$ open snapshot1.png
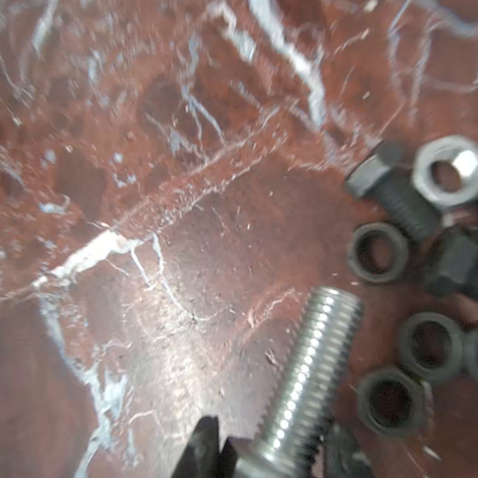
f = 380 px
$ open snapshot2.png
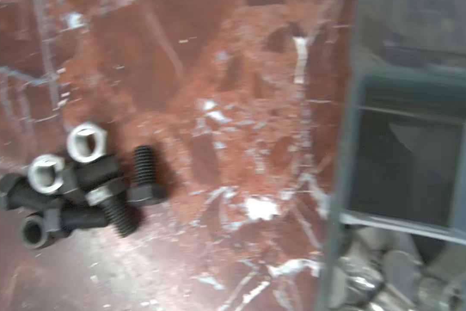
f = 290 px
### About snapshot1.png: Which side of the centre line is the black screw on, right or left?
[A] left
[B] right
B

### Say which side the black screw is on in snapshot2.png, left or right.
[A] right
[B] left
B

